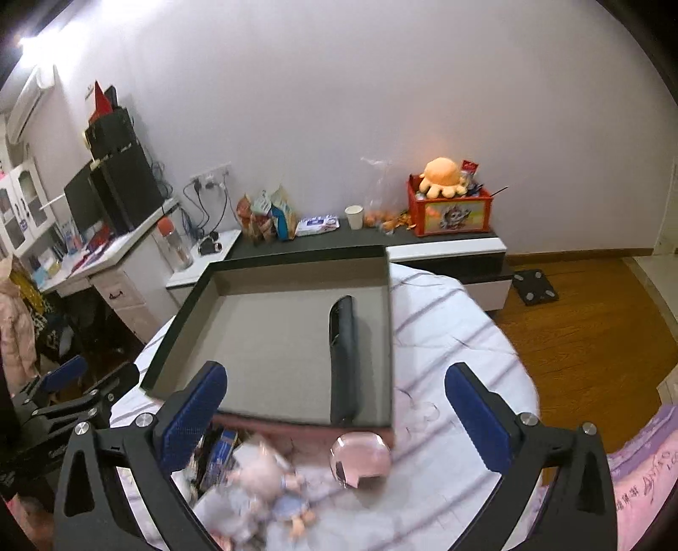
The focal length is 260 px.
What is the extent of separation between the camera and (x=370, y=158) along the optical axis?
1013 millimetres

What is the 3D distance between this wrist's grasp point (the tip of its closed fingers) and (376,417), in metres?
0.139

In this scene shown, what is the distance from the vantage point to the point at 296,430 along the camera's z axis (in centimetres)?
21.2

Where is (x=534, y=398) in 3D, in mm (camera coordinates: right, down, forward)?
(214, 115, 200)

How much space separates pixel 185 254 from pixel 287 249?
500mm

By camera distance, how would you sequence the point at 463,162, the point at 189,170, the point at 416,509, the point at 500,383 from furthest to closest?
the point at 189,170, the point at 463,162, the point at 500,383, the point at 416,509

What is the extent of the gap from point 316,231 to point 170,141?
0.890 meters

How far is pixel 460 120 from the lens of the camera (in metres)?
0.846

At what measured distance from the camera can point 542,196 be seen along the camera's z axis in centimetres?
100.6

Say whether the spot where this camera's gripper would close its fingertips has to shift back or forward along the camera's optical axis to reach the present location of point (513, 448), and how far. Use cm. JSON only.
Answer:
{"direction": "back", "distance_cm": 7.6}

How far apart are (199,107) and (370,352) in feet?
4.077

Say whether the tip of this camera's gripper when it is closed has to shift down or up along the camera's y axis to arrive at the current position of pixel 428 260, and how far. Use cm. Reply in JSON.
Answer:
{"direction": "up", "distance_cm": 14.8}

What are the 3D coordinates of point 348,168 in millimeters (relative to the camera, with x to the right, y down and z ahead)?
(62, -535, 1051)

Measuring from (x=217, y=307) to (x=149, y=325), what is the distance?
37.53 inches

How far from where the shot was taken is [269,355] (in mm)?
312

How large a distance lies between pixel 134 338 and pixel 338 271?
1.904 meters

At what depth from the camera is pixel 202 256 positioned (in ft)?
3.763

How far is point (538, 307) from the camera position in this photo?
41.70 inches

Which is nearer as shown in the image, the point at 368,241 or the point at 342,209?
the point at 368,241

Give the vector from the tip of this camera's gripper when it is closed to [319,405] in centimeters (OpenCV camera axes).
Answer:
(-1.6, 8.2, 12.3)

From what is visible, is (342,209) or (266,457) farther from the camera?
(342,209)

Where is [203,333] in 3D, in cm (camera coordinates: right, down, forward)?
(-19.7, 6.4, 35.7)

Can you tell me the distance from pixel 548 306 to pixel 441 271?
74.7cm

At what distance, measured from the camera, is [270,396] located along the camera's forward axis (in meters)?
0.269

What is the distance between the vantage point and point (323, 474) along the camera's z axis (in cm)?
19.9

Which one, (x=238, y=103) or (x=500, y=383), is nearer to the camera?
(x=500, y=383)

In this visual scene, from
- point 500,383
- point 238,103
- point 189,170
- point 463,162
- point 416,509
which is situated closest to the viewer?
point 416,509
